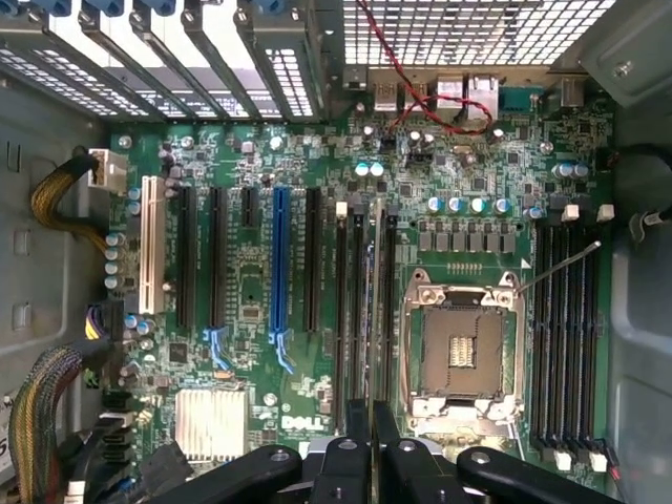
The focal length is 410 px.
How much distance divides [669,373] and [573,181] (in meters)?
0.120

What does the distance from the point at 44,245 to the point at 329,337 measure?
17.3 centimetres

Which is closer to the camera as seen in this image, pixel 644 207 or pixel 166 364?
pixel 644 207

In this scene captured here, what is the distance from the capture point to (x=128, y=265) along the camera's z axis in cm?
27.0

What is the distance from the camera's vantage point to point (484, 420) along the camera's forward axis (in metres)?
0.254

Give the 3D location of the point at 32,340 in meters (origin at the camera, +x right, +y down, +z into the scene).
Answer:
(-0.163, 0.045, 0.220)

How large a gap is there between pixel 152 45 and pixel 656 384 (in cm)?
29.8

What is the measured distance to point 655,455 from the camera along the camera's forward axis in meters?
0.218

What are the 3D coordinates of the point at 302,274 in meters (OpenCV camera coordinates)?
(-0.021, 0.011, 0.266)

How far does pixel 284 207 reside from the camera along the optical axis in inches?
10.15

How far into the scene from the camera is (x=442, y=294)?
260mm

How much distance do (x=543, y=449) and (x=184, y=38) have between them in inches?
11.26

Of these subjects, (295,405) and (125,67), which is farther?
(295,405)

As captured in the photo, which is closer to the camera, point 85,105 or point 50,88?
point 50,88

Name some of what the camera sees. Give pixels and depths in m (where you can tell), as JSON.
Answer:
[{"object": "ram", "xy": [373, 306]}, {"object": "CPU socket", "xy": [463, 352], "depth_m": 0.261}]

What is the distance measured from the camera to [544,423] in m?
0.258

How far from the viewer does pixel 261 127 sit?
0.880ft

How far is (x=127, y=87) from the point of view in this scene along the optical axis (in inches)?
8.54
